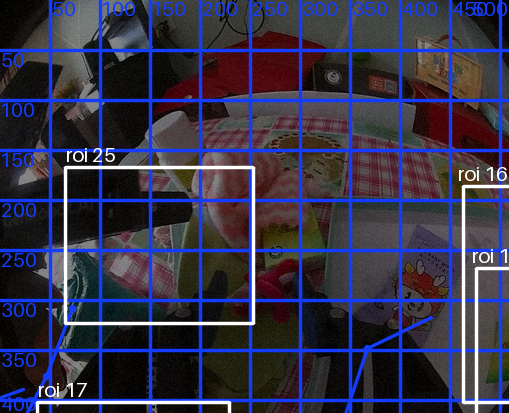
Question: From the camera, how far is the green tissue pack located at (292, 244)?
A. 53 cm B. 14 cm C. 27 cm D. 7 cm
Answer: B. 14 cm

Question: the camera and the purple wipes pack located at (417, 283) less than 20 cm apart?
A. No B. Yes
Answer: B. Yes

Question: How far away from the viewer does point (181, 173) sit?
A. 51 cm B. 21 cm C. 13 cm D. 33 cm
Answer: B. 21 cm

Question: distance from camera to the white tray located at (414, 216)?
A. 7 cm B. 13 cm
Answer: B. 13 cm

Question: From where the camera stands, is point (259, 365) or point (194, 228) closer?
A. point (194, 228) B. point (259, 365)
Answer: B. point (259, 365)

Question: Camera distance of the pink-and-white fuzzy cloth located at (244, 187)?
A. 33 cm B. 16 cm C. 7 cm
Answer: B. 16 cm

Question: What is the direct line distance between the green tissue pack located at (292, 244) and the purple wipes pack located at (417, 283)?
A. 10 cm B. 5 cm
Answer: A. 10 cm

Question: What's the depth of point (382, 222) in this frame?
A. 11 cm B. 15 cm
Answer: B. 15 cm

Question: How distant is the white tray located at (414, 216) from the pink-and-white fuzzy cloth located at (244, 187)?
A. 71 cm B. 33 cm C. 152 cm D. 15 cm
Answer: D. 15 cm

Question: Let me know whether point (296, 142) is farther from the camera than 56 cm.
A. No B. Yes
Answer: A. No

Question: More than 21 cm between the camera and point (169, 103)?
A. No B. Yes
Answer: B. Yes

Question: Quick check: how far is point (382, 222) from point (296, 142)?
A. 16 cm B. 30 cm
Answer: A. 16 cm

